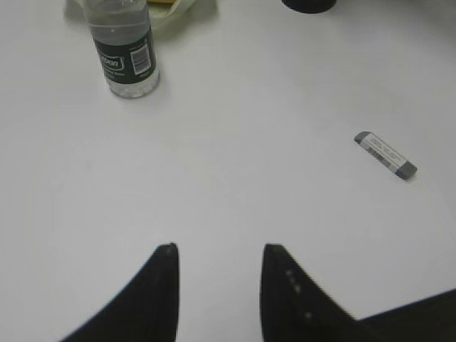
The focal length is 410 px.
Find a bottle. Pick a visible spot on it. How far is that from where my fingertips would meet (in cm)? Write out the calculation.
Where the fingertips would meet: at (219, 285), depth ≈ 12.0 cm
Bottle: at (116, 13), depth ≈ 37.1 cm
Forward = object depth − fingertip depth = 37.1 − 12.0 = 25.1 cm
Right of the fingertips ≈ -8.7 cm
Down from the fingertips ≈ -17.2 cm
Straight-line distance = √(forward² + right² + down²) = √(25.1² + (-8.7)² + (-17.2)²) = 31.6 cm
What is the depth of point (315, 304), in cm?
8.4
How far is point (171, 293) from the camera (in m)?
0.102
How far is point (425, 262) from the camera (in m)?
0.358
